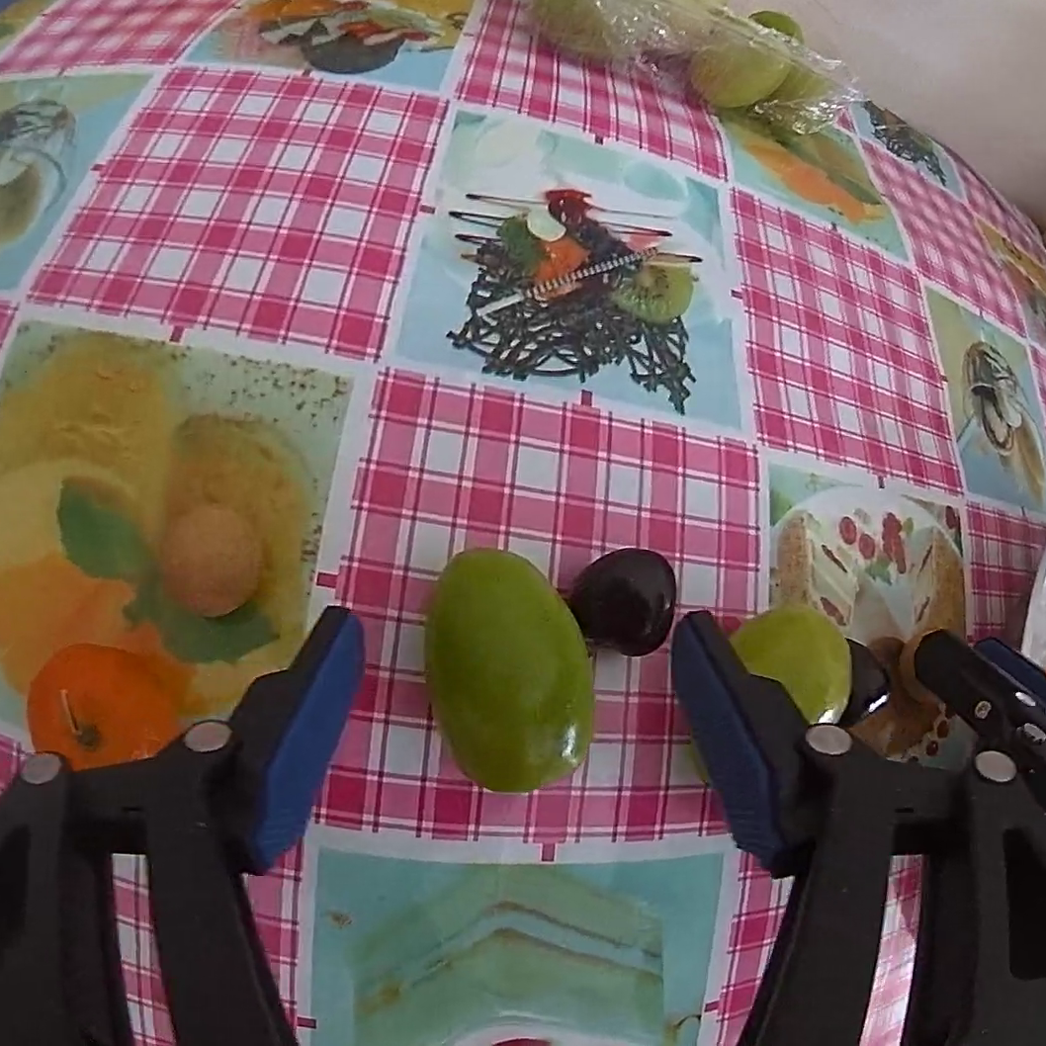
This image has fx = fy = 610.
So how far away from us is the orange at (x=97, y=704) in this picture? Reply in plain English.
That's 3.7 in.
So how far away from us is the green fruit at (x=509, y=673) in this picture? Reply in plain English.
That's 4.6 in.
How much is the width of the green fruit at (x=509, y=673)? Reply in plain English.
The green fruit at (x=509, y=673): about 1.4 in.
